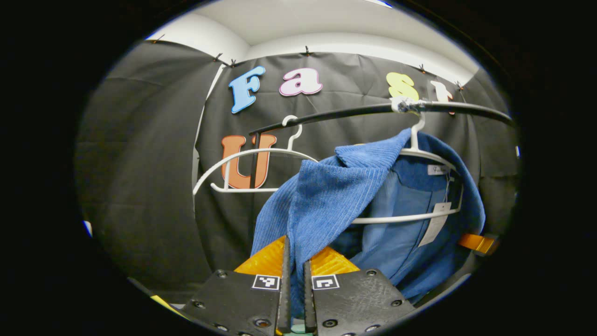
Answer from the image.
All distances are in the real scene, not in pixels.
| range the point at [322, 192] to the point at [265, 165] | 515 mm |
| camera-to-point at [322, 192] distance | 128 mm |
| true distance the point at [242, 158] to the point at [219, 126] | 262 mm |
